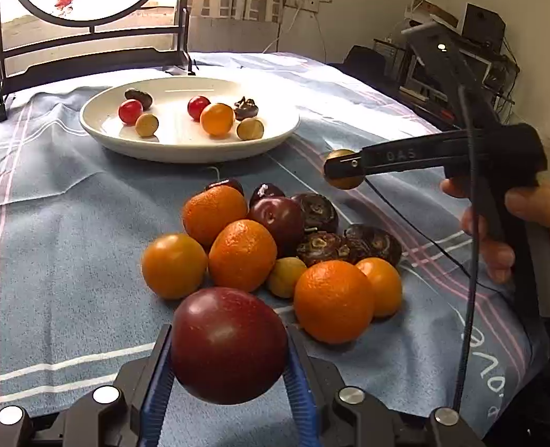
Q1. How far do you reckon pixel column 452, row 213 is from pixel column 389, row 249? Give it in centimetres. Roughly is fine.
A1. roughly 17 centimetres

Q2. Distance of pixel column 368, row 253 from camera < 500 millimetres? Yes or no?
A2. yes

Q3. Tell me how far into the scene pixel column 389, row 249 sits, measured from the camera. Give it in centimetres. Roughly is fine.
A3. I'd say 22 centimetres.

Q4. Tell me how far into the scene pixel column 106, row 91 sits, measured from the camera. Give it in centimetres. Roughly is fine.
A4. It's about 36 centimetres away.

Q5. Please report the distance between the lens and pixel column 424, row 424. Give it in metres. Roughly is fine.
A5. Roughly 0.07 metres.

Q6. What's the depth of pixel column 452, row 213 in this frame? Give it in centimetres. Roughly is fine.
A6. Approximately 34 centimetres.

